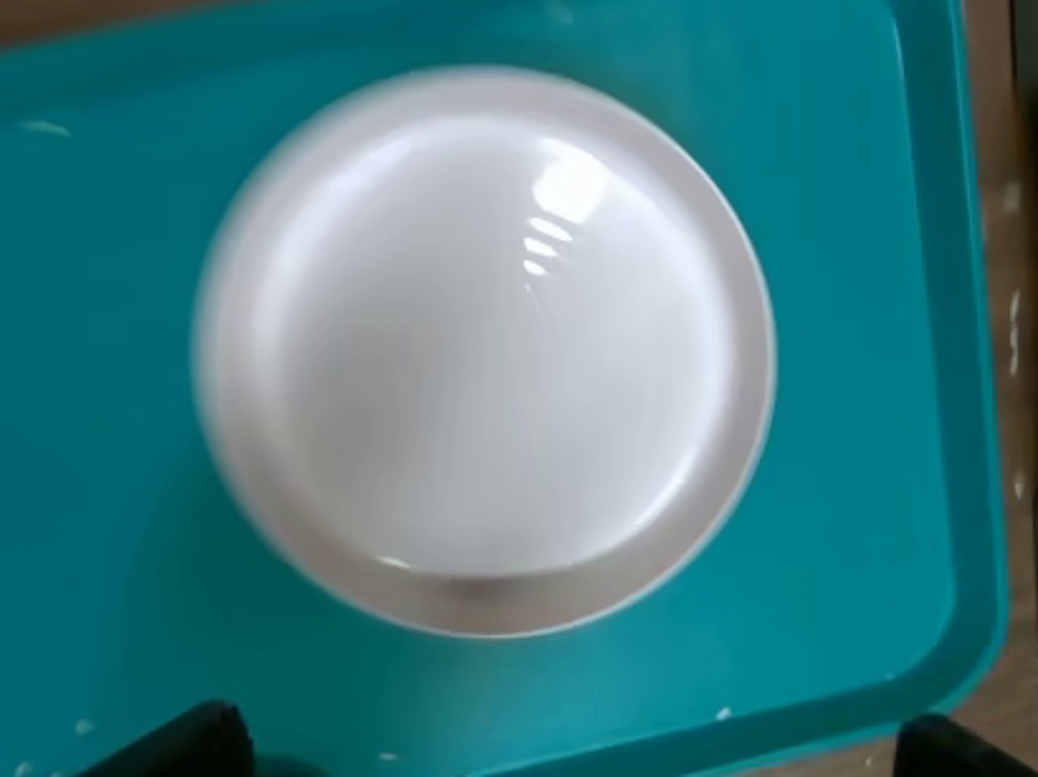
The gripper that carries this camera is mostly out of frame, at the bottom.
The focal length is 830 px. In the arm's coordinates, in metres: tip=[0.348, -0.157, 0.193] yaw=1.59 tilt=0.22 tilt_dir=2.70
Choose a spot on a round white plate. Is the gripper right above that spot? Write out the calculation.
Round white plate: pixel (484, 330)
Where the gripper would land: (516, 402)
Gap right in the image ≈ -0.011 m
Gap up in the image ≈ 0.025 m
Image right, in the arm's axes = (cos(yaw), sin(yaw)) = (cos(1.59), sin(1.59)) = (-0.019, 1.000)
Image up, in the arm's axes = (-sin(yaw), cos(yaw)) = (-1.000, -0.019)
Move = gap right × image right + gap up × image up = -0.011 × (-0.019, 1.000) + 0.025 × (-1.000, -0.019) = (-0.025, -0.011) m
Target = tip + move = (0.348, -0.157) + (-0.025, -0.011) = (0.323, -0.168) m
Length of the move = √((-0.025)² + (-0.011)²) = 0.027 m
Lined up (within 0.02 m)? 0.027 ≥ 0.02, so no
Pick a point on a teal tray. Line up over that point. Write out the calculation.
Teal tray: pixel (51, 590)
Where the gripper would land: (516, 402)
Gap right in the image ≈ -0.168 m
Gap up in the image ≈ -0.069 m
Image right, in the arm's axes = (cos(yaw), sin(yaw)) = (cos(1.59), sin(1.59)) = (-0.019, 1.000)
Image up, in the arm's axes = (-sin(yaw), cos(yaw)) = (-1.000, -0.019)
Move = gap right × image right + gap up × image up = -0.168 × (-0.019, 1.000) + (-0.069) × (-1.000, -0.019) = (0.072, -0.167) m
Target = tip + move = (0.348, -0.157) + (0.072, -0.167) = (0.420, -0.324) m
Length of the move = √(0.072² + (-0.167)²) = 0.182 m
Lined up already (within 0.02 m)? 0.182 ≥ 0.02, so no
